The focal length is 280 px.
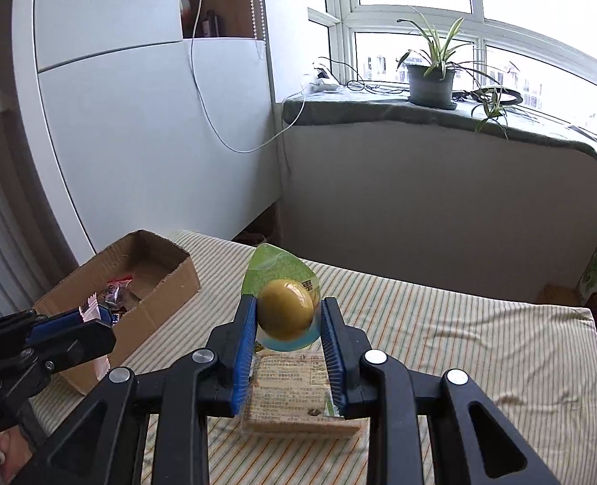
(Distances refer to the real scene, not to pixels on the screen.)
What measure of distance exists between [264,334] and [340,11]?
5.008ft

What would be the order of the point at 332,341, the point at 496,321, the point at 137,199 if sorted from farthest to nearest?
the point at 137,199
the point at 496,321
the point at 332,341

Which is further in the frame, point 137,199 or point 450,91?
point 450,91

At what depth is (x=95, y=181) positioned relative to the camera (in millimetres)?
355

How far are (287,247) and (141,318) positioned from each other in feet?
2.482

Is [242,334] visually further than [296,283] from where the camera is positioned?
No

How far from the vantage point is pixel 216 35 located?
614 millimetres

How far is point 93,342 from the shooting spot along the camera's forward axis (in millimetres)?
96

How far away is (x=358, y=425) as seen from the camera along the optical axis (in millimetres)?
209

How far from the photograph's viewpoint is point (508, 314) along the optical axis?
301 mm

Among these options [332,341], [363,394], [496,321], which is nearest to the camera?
[363,394]

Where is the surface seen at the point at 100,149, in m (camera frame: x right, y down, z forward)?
(-0.319, -0.150, 0.347)

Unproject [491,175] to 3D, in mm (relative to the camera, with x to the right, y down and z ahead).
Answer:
(494, -166, 567)

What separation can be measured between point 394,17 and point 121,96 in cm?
130.5

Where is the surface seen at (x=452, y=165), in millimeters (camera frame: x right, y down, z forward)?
(395, -191, 607)

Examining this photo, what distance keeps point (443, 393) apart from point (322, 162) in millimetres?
771

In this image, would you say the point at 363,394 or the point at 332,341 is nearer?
the point at 363,394

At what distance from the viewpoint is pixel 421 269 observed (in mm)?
803

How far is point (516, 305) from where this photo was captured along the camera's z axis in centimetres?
30.8

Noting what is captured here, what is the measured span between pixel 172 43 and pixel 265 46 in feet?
1.119

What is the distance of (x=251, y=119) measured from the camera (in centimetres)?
69.0

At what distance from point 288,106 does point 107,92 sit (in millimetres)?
520

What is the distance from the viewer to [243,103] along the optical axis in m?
0.643
